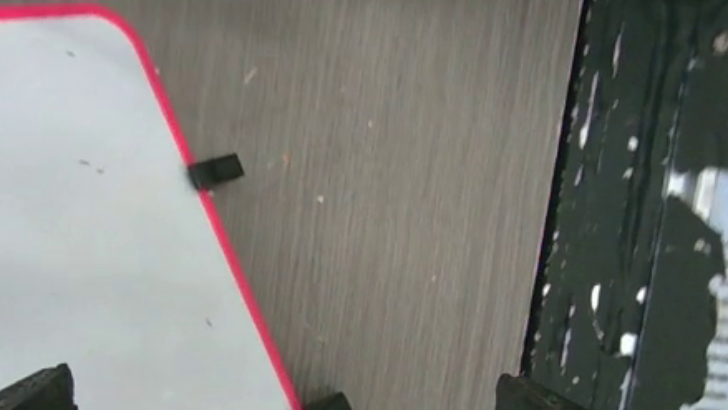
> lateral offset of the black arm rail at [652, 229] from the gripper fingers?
20.8 cm to the right.
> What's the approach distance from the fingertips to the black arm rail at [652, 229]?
Approximately 21.0 cm.
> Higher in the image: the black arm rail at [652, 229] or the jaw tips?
The black arm rail at [652, 229].
